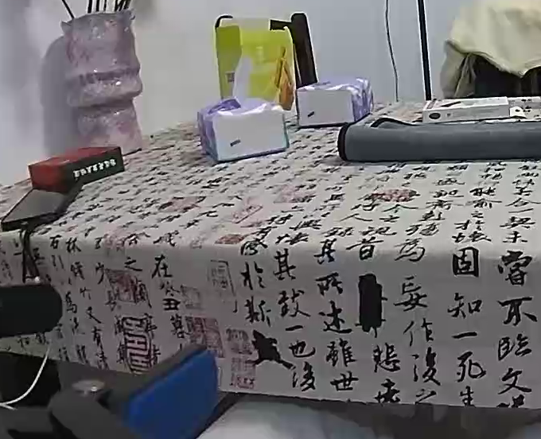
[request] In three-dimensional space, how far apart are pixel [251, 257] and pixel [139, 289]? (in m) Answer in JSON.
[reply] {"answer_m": 0.127}
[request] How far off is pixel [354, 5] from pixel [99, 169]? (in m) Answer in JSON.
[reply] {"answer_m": 1.528}
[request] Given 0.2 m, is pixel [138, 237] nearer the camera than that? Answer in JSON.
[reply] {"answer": false}
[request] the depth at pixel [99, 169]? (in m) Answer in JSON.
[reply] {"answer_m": 0.795}
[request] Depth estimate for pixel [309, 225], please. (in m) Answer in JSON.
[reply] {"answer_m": 0.454}
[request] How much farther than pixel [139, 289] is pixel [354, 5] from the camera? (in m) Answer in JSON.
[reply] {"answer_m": 1.540}
